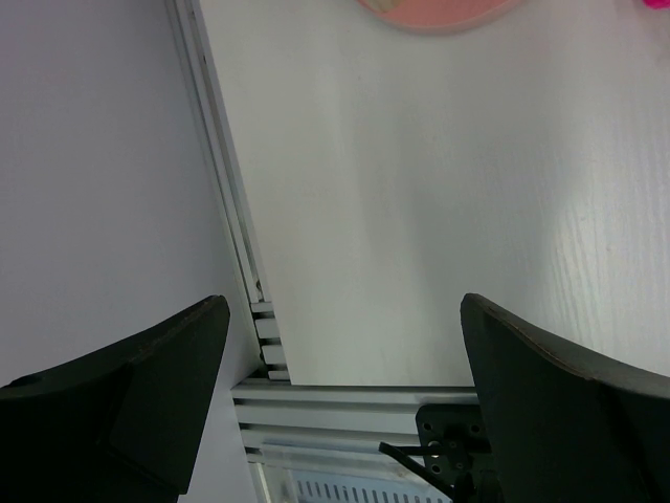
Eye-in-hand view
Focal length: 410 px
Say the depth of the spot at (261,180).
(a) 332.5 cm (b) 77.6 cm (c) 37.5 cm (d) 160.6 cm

c

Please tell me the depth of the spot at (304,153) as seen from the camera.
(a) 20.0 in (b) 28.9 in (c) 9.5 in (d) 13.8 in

d

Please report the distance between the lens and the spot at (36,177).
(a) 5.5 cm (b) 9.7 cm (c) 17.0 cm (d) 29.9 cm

d

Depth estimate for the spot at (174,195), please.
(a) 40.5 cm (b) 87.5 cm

a

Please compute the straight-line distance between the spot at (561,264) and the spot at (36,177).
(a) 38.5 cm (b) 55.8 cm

a

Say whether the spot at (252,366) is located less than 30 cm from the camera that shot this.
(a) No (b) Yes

a

